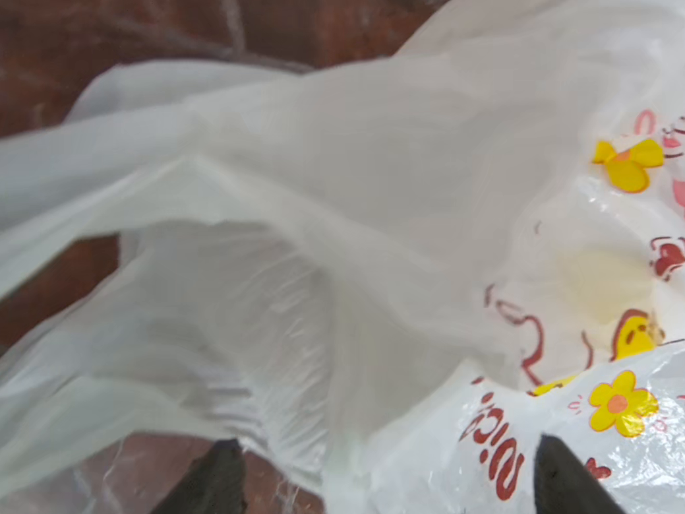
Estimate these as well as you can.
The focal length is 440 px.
Along the depth axis, point (x=656, y=440) lies beyond point (x=684, y=288) by 67 millimeters.
The depth of point (x=37, y=489) is 132 millimeters.
From where the picture was taken, point (x=42, y=289) is about 119 millimeters away.
